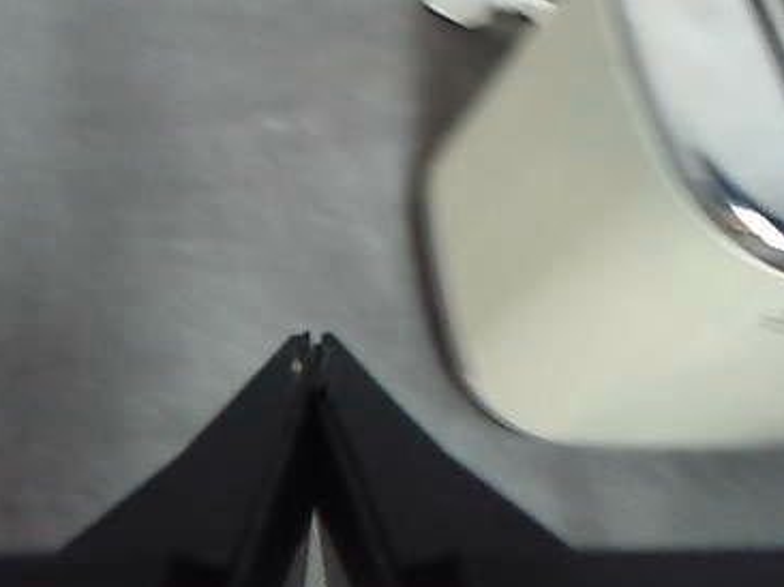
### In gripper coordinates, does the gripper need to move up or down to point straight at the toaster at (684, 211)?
down

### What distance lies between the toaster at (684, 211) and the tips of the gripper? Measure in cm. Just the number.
18.8

